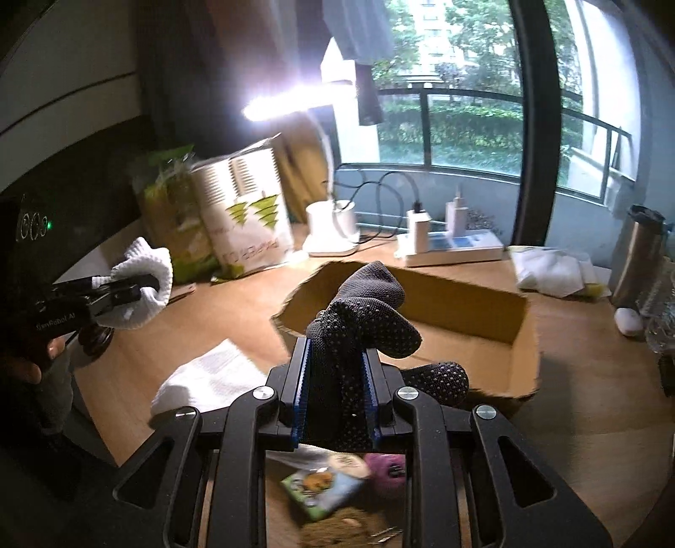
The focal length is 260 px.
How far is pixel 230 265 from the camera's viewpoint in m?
0.444

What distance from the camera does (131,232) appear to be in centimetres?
48.1

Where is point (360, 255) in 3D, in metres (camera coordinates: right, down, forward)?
(0.049, -0.036, 0.469)

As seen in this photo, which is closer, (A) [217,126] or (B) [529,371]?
(B) [529,371]

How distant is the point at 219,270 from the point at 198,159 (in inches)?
8.53

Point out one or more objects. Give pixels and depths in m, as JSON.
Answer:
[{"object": "dark dotted sock", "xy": [363, 329], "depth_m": 0.115}, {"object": "lit desk lamp", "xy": [333, 235], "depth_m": 0.495}, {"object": "open cardboard box", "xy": [484, 303], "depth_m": 0.257}]

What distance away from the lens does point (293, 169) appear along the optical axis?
49.8 centimetres

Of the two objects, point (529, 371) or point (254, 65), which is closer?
point (529, 371)

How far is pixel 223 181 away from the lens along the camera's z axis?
0.370m

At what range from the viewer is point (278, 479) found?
18.1cm

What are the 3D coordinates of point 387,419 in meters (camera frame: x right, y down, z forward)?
(0.017, 0.045, 0.071)

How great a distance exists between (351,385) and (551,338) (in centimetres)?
31.1

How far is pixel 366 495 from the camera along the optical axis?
159 mm

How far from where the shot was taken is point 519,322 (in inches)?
9.44

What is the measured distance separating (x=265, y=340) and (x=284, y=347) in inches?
2.13

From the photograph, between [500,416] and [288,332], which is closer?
[500,416]

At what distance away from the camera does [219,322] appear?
36.7cm

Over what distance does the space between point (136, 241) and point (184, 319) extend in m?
0.248
